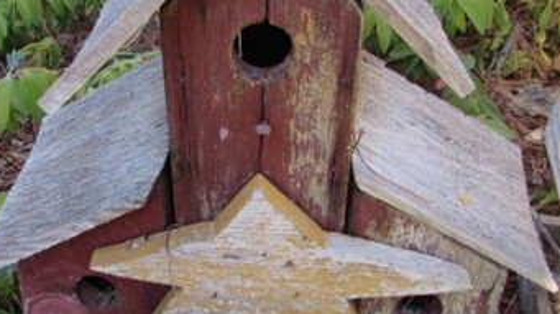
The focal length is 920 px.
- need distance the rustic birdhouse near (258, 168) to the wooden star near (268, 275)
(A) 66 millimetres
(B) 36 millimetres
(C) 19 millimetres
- A
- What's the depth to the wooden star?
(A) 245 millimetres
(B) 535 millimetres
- B
